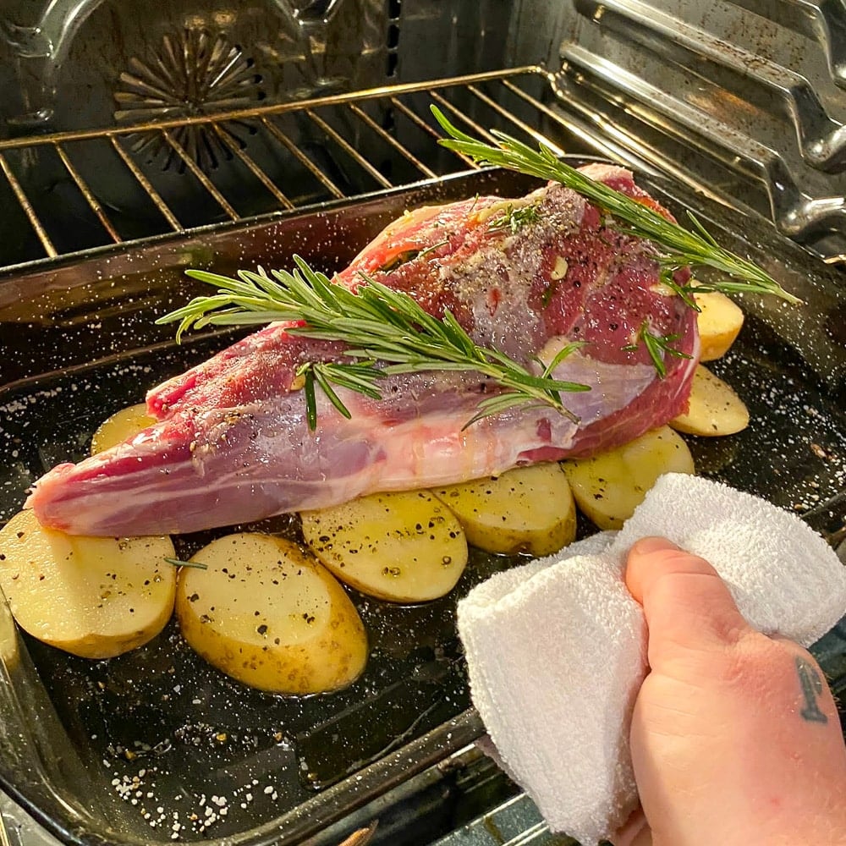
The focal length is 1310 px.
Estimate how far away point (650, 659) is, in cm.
44.3
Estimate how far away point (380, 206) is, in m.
0.66
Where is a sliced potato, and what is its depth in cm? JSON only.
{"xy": [271, 616], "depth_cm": 50.3}
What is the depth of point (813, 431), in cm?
62.6
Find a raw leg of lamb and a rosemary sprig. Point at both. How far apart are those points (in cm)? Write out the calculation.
Raw leg of lamb: pixel (419, 414), depth: about 54.1 cm
Rosemary sprig: pixel (366, 337), depth: about 51.3 cm
Gap in the image plane: about 3.6 cm
Depth gap = 54.1 - 51.3 = 2.8 cm
Distance = sqrt(gap in the image plane^2 + depth gap^2) = sqrt(3.6^2 + 2.8^2) = 4.6 cm
